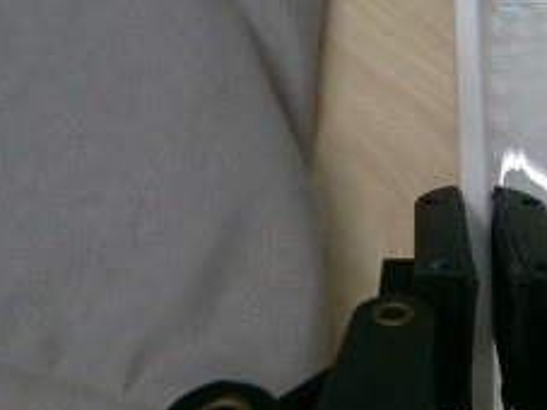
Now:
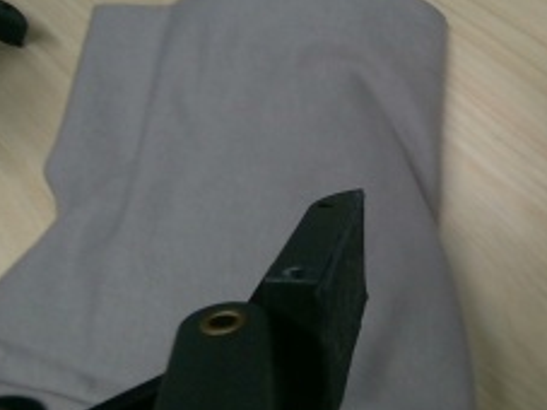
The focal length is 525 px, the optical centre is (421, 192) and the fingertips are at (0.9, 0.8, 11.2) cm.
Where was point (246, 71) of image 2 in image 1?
out of view
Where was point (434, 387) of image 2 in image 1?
[273, 318]
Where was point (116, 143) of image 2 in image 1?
out of view
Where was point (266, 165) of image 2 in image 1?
[82, 73]
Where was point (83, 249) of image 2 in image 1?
out of view
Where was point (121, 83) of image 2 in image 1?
out of view
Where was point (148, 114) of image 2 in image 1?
out of view
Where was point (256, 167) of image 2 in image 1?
[70, 76]
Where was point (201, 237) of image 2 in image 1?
out of view
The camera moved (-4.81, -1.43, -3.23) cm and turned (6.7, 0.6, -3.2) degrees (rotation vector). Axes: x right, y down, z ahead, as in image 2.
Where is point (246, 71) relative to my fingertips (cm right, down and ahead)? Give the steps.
Same point in image 1: out of view, so can't triangulate
Depth ≈ 22.6 cm
Right of the camera = (x − centre x) × depth ÷ focal length = (246 − 421) × 22.6 ÷ 525 = -7.5 cm
Down from the camera = (y − centre y) × depth ÷ focal length = (71 − 192) × 22.6 ÷ 525 = -5.2 cm
Offset = (right, down, depth) − fingertips = (-7.5, -5.2, 22.6) − (0.9, 0.8, 11.2) = (-8.4, -6.0, 11.4) cm
Would closing now pinch that exact spot? no
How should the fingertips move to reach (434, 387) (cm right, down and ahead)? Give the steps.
Same point in image 1: (273, 318)
Lens distortion: small
With the camera's turn undone = (273, 318) rotated by (-6.7, -0.6, 3.2) degrees = (253, 376)
Shift in x = 253 − 434 = -181 px
Pixels from centre = 253 − 421 = -168 px
Depth = (focal length × move right − pixels from centre × move ahead) ÷ shift = (525 × (-4.81) − (-168) × (-3.23)) ÷ (-181) = (-2525.25 − 542.64) ÷ (-181) = -3067.89 ÷ (-181) = 16.9 cm
Right of the camera = (x − centre x) × depth ÷ focal length = (434 − 421) × 16.9 ÷ 525 = 0.4 cm
Down from the camera = (y − centre y) × depth ÷ focal length = (387 − 192) × 16.9 ÷ 525 = 6.3 cm
Offset = (right, down, depth) − fingertips = (0.4, 6.3, 16.9) − (0.9, 0.8, 11.2) = (-0.5, 5.5, 5.7) cm
Would closing now pinch that exact spot? no
